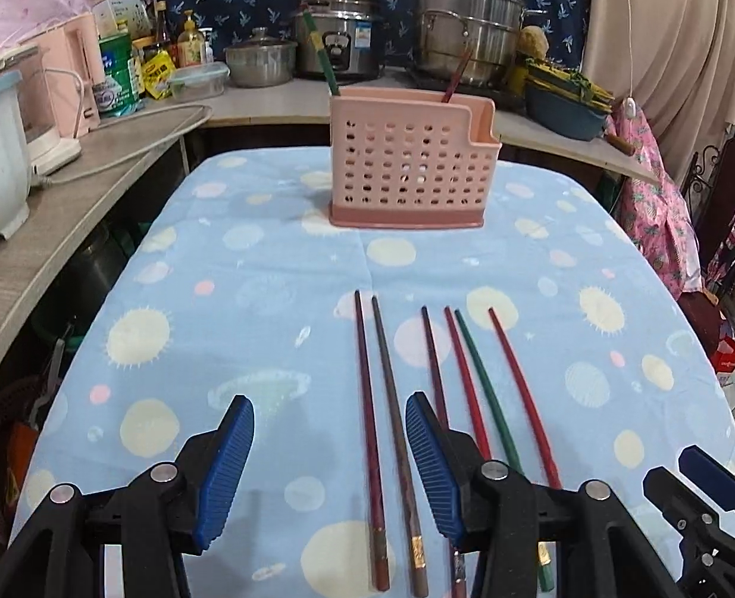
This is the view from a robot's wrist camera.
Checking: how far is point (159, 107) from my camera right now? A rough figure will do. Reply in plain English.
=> The distance between the lens and point (159, 107) is 66cm.
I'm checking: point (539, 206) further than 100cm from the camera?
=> No
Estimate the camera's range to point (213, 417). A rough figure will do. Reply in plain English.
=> Point (213, 417) sits 23cm from the camera.
